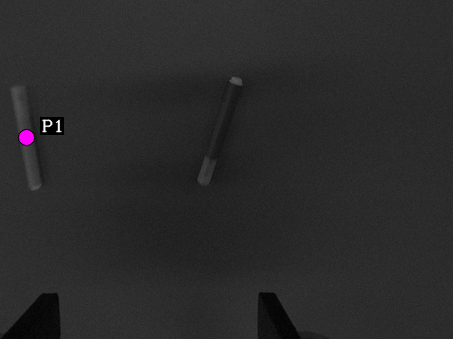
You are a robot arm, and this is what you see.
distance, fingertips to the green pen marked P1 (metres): 0.32
